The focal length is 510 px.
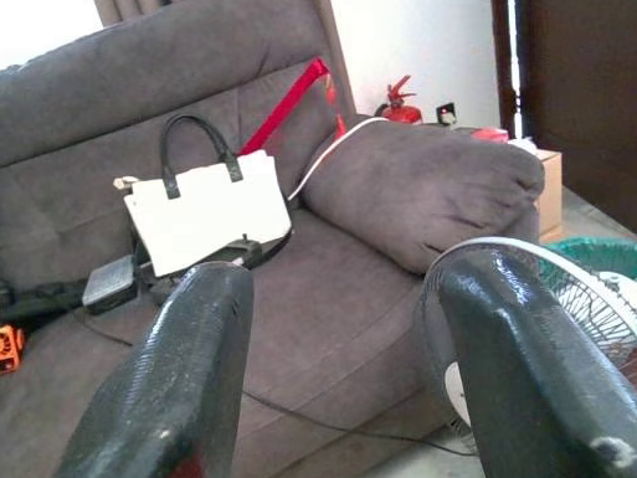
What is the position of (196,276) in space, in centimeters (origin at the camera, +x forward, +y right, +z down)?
(9.2, -2.2, 0.7)

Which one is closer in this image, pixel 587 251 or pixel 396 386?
pixel 396 386

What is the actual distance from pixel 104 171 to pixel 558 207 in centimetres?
100.4

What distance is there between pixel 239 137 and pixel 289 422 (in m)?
0.629

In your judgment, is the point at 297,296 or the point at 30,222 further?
the point at 30,222

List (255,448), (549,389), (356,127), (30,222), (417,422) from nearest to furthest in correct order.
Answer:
1. (549,389)
2. (255,448)
3. (417,422)
4. (30,222)
5. (356,127)

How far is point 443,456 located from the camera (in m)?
0.972

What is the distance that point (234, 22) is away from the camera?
1121 mm

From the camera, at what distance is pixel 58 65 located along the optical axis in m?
1.044

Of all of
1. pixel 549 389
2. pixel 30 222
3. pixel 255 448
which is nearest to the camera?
pixel 549 389

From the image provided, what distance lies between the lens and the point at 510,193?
77.3 cm

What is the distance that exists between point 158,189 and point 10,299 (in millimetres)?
332

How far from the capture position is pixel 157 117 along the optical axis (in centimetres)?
109.4

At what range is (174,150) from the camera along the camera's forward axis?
1061 millimetres

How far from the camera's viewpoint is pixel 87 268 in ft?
3.314

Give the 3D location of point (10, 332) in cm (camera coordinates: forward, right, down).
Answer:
(86.8, -54.2, 16.4)

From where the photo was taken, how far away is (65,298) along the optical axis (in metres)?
0.934

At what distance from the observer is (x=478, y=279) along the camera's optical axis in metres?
0.090

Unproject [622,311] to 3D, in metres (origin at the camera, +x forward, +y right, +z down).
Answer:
(0.491, 0.300, 0.071)

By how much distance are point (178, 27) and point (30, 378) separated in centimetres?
76.1

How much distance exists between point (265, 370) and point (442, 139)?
507 millimetres

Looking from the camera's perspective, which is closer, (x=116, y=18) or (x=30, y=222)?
(x=30, y=222)

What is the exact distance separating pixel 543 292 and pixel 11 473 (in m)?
0.795
